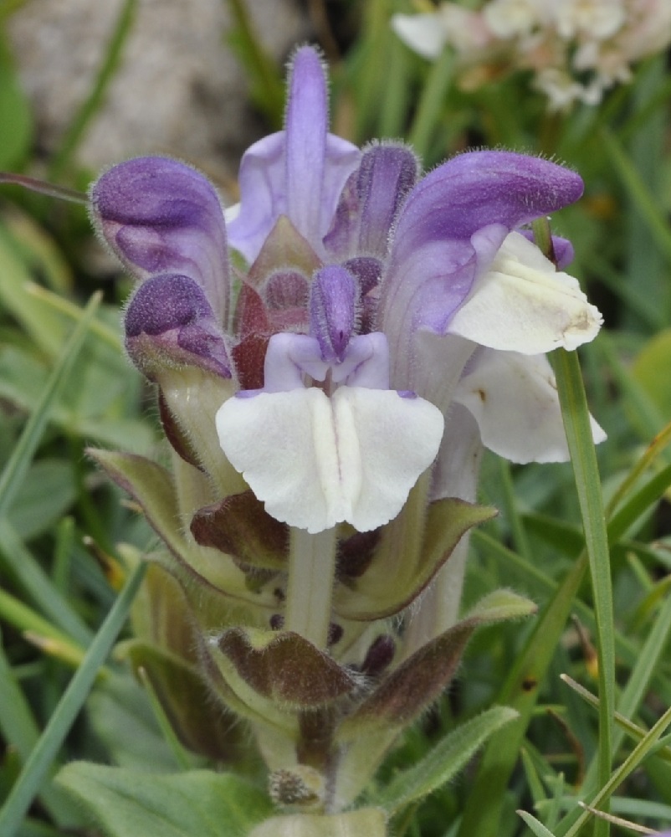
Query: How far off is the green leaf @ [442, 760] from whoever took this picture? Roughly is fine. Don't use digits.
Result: eleven centimetres
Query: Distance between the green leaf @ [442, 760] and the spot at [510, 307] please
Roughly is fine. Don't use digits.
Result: three centimetres
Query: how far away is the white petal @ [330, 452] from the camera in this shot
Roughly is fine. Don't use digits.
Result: ten centimetres
